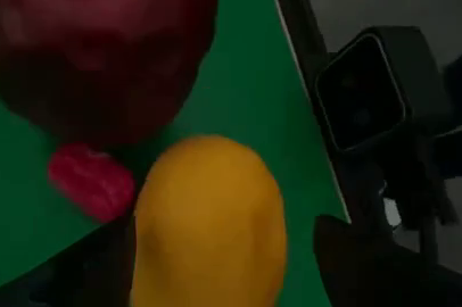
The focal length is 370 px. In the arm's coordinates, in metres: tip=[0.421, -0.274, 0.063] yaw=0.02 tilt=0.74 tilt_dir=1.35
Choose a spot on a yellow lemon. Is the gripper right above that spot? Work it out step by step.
Yellow lemon: at (208, 212)
Going straight down, the gripper lands at: (228, 234)
Offset right in the image ≈ -0.006 m
Offset up in the image ≈ 0.006 m
Image right, in the arm's axes = (cos(yaw), sin(yaw)) = (cos(0.02), sin(0.02)) = (1.000, 0.020)
Image up, in the arm's axes = (-sin(yaw), cos(yaw)) = (-0.020, 1.000)
Move = offset right × image right + offset up × image up = -0.006 × (1.000, 0.020) + 0.006 × (-0.020, 1.000) = (-0.006, 0.006) m
New position = tip + move = (0.421, -0.274) + (-0.006, 0.006) = (0.415, -0.268) m
Length of the move = √((-0.006)² + 0.006²) = 0.008 m
Lined up (within 0.02 m)? 0.008 < 0.02, so yes
